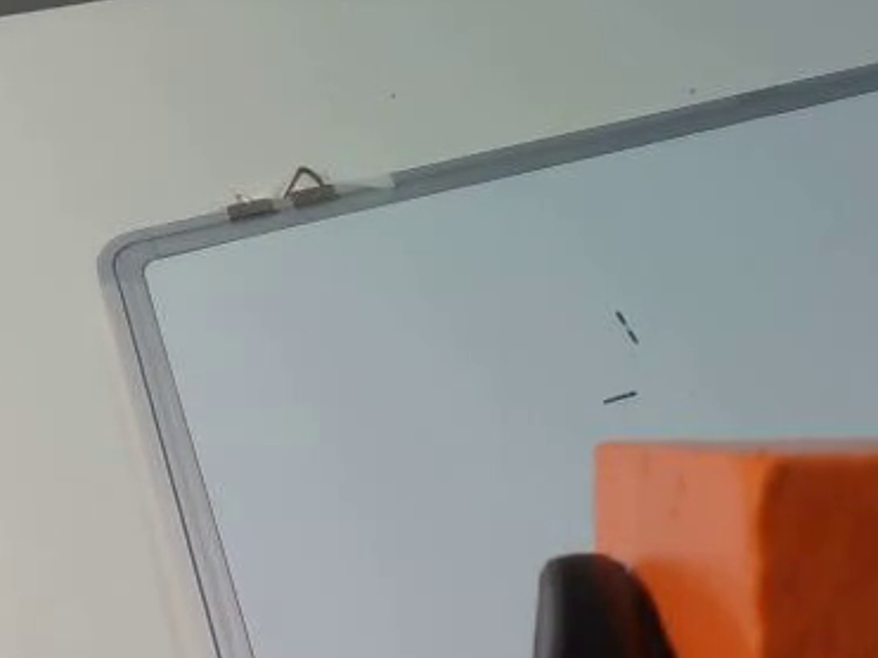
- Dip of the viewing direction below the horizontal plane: 48°
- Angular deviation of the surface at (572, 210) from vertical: 90°
